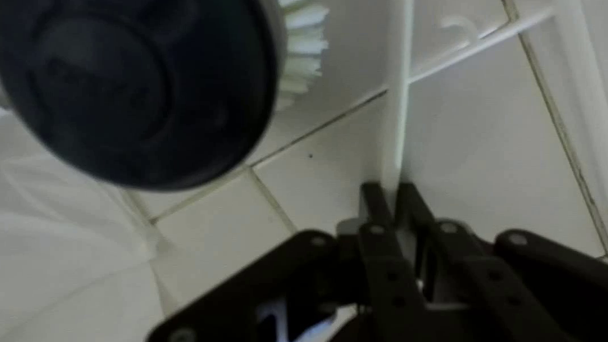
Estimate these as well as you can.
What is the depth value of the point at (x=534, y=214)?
approx. 16.8 centimeters
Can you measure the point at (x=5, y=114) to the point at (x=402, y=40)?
approx. 14.7 centimeters
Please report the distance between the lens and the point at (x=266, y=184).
approx. 17.4 centimeters
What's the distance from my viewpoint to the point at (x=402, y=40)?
approx. 14.3 centimeters
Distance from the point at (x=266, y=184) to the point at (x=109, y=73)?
approx. 10.4 centimeters
